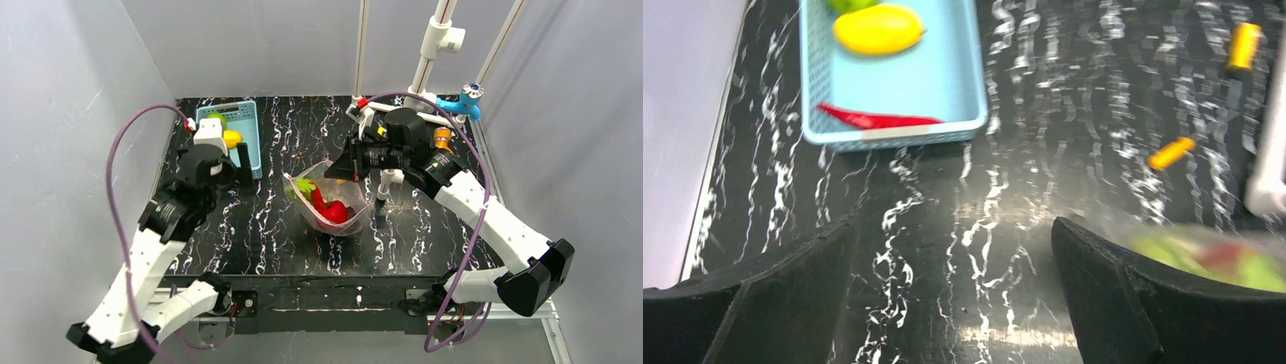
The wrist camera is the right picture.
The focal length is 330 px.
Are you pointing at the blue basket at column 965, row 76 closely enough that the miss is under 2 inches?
No
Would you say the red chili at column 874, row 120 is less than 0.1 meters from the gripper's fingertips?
No
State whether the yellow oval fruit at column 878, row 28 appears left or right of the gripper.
Should be left.
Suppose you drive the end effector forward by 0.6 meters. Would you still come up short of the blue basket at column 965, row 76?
No
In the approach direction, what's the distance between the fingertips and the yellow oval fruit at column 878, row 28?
Close to 35.8 centimeters.
